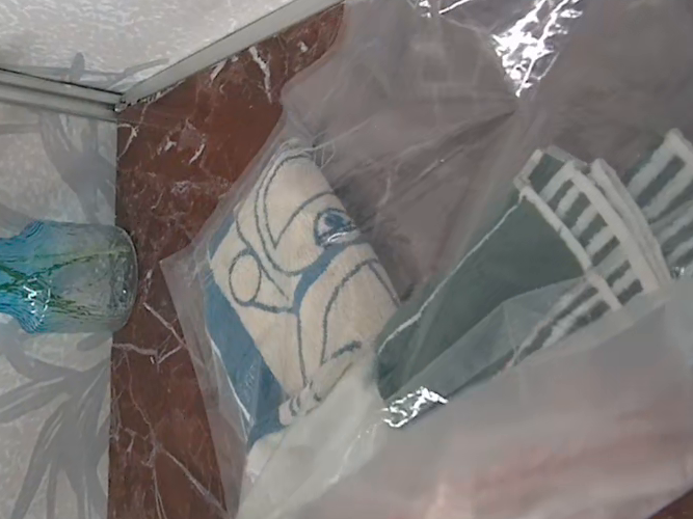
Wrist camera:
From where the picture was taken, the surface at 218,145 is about 70.3 cm away.
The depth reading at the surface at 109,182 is 89.0 cm.
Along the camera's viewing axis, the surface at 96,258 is 76.8 cm out.
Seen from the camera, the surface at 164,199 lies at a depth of 77.2 cm.
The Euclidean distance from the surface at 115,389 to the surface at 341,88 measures 46.4 cm.
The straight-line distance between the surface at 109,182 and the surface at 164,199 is 16.4 cm.
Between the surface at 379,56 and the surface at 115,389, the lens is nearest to the surface at 379,56.
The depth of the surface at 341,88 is 57.9 cm.
